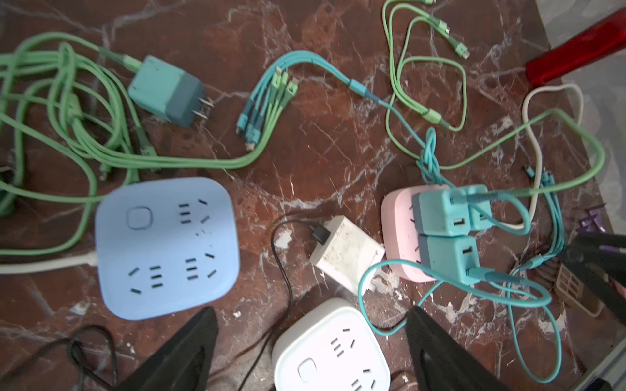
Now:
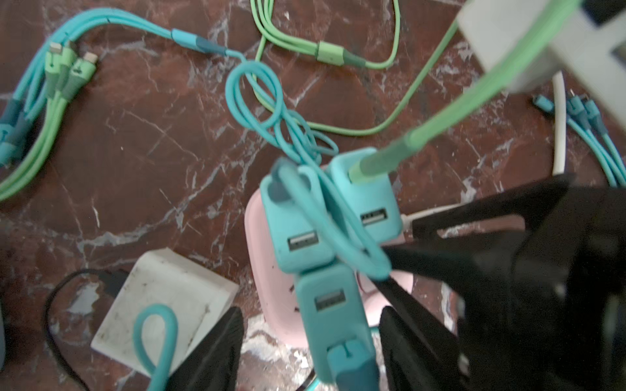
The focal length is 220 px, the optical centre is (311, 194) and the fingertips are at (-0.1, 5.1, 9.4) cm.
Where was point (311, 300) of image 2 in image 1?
[461, 248]
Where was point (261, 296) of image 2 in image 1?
[400, 251]
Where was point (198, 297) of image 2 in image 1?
[372, 246]
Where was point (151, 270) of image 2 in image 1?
[349, 227]
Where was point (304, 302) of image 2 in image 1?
[458, 249]
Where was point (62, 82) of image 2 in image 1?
[281, 95]
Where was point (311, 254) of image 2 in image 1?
[462, 229]
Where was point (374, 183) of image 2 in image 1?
[481, 202]
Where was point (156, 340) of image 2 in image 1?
[352, 265]
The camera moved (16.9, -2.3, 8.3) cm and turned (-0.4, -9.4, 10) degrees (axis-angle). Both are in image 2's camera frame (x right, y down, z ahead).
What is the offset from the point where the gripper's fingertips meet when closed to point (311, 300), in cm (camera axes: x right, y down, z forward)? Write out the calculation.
In image 1: (461, 248)
Lens distortion: small
Without the rotation = (461, 248) rotated by (0.4, 9.4, -10) degrees = (529, 220)
Parallax in x = 529 − 311 = 218 px
Pixels from centre = 529 − 311 = 218 px
Depth = (focal length × move right − pixels from centre × move ahead) ÷ parallax = (220 × 16.9 − 218 × 8.3) ÷ 218 = (3718 − 1809.4) ÷ 218 = 1908.6 ÷ 218 = 8.8 cm
Right of the camera ≈ 0.0 cm
Down from the camera ≈ 3.9 cm
Offset = (right, down, depth) − fingertips = (0.0, 3.9, 8.8) − (-0.1, 5.1, 9.4) = (0.1, -1.2, -0.6) cm
Between the fingers? maybe
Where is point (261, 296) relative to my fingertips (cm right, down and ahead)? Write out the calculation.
In image 1: (400, 251)
Lens distortion: small
Without the rotation = (400, 251) rotated by (0.4, 9.4, -10) degrees = (455, 233)
Parallax in x = 455 − 261 = 194 px
Pixels from centre = 455 − 311 = 144 px
Depth = (focal length × move right − pixels from centre × move ahead) ÷ parallax = (220 × 16.9 − 144 × 8.3) ÷ 194 = (3718 − 1195.2) ÷ 194 = 2522.8 ÷ 194 = 13.0 cm
Right of the camera ≈ -3.0 cm
Down from the camera ≈ 5.7 cm
Offset = (right, down, depth) − fingertips = (-3.0, 5.7, 13.0) − (-0.1, 5.1, 9.4) = (-2.9, 0.6, 3.6) cm
Between the fingers? no
